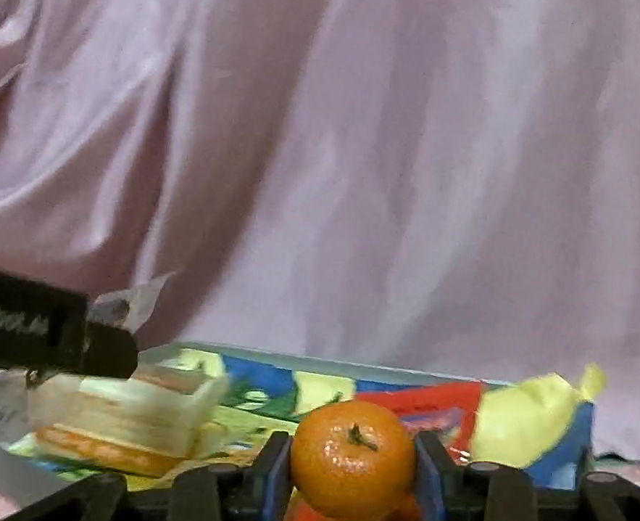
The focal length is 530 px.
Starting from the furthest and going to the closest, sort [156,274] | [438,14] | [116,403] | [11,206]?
[156,274], [438,14], [11,206], [116,403]

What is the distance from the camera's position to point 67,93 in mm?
532

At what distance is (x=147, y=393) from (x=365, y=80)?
385 mm

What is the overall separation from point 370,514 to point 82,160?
0.436 m

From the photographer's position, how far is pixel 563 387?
0.342 metres

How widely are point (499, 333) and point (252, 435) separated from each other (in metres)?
0.255

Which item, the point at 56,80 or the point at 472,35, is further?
the point at 56,80

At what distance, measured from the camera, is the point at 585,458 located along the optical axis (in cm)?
23.6

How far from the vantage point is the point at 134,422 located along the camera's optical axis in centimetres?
27.4

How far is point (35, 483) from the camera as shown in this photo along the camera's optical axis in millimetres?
223

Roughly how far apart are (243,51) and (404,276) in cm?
26.3

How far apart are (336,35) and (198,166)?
212mm

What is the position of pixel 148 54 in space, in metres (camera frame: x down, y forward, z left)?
(-0.220, 0.520, 0.182)

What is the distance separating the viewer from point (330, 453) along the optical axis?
0.408ft

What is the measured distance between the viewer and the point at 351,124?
53.6cm

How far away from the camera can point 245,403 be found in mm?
426

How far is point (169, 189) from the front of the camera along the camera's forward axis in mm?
469

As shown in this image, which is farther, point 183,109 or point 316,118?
point 316,118

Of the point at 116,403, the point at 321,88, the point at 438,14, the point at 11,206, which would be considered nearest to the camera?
the point at 116,403

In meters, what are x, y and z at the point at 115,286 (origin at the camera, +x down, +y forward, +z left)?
(0.022, 0.496, 0.199)

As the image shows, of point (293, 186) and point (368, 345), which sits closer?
point (368, 345)

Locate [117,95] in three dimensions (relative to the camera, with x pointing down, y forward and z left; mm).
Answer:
(-168, 494, 203)
